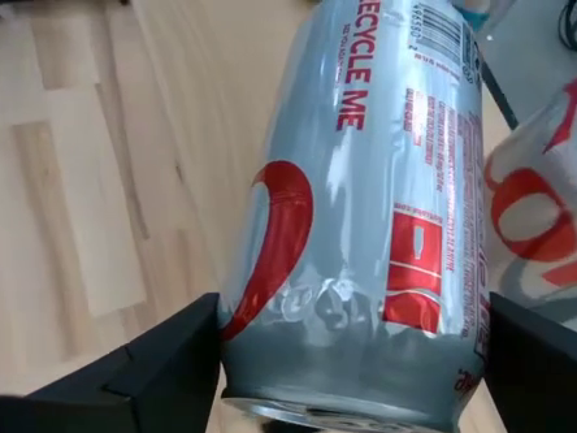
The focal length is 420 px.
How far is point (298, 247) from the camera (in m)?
0.089
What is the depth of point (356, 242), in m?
0.087
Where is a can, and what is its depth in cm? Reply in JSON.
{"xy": [352, 307], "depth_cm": 8.2}
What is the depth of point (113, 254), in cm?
33.3
